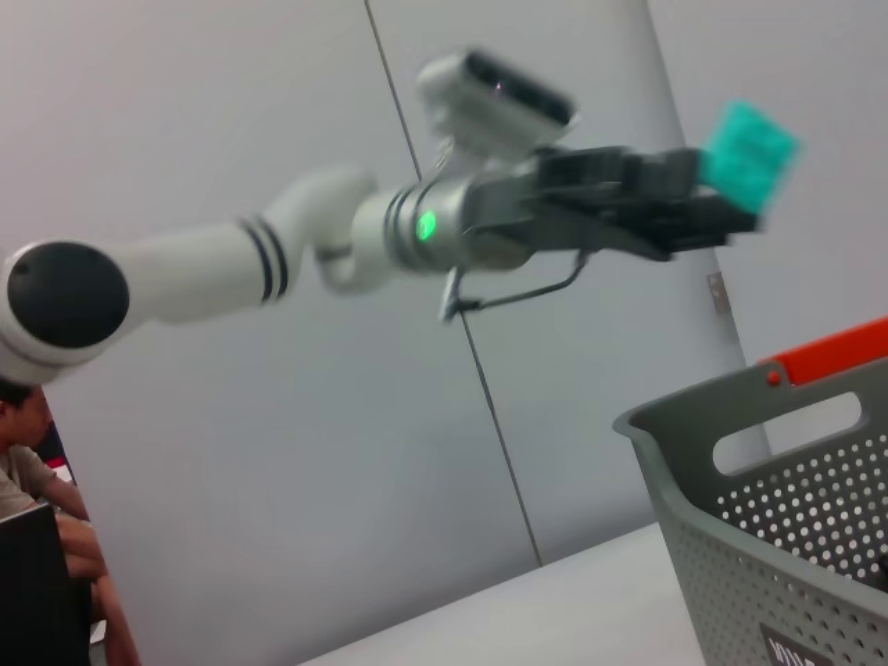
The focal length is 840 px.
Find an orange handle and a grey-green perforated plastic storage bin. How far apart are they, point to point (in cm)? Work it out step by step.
Orange handle: pixel (858, 346), depth ≈ 55.9 cm
Grey-green perforated plastic storage bin: pixel (806, 602), depth ≈ 34.3 cm
Gap in the image plane ≈ 16.0 cm
Depth gap = 55.9 - 34.3 = 21.6 cm
Total distance = sqrt(gap in the image plane^2 + depth gap^2) = sqrt(16.0^2 + 21.6^2) = 26.9 cm
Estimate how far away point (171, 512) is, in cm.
80.6
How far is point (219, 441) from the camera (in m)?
0.81
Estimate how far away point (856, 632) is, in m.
0.32
